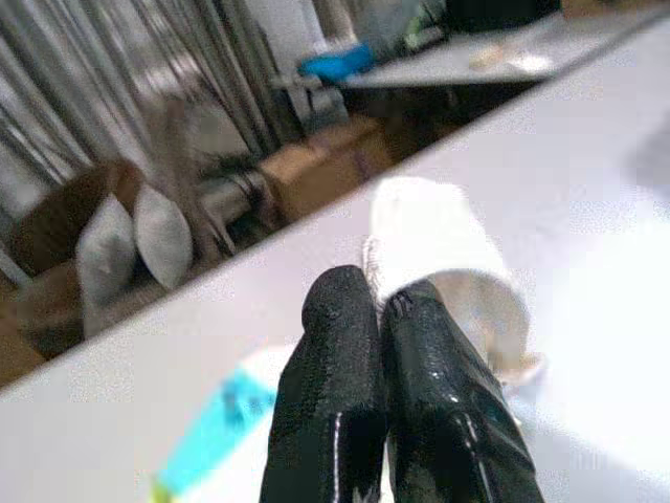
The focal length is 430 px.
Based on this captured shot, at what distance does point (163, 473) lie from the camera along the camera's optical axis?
1.064ft

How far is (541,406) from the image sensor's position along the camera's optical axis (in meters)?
0.27

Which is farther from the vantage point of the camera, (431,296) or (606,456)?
(606,456)

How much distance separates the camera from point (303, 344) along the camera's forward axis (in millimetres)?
72

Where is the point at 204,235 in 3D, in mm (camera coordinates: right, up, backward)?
(-354, 43, -1123)

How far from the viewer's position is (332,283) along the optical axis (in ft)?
0.27

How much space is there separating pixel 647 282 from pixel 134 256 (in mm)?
1077

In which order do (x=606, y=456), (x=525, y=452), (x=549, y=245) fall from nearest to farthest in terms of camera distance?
(x=525, y=452) → (x=606, y=456) → (x=549, y=245)

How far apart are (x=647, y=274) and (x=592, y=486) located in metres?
0.17

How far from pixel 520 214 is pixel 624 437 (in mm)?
239

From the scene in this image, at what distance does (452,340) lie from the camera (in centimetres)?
6.8

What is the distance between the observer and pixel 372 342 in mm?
69

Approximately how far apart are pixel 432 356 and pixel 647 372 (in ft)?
0.89

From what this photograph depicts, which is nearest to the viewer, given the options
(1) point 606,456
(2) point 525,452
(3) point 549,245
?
(2) point 525,452

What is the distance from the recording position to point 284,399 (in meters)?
0.07

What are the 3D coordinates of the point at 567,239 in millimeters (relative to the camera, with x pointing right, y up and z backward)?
(203, 11, -375)

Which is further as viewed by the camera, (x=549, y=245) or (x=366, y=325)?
(x=549, y=245)

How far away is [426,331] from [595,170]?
1.518 ft

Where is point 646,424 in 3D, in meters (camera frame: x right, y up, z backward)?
(0.174, -0.098, -0.239)

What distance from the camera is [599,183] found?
16.66 inches

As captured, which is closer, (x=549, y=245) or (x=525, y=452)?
(x=525, y=452)

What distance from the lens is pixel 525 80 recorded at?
77.9 centimetres

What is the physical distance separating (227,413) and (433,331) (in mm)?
324
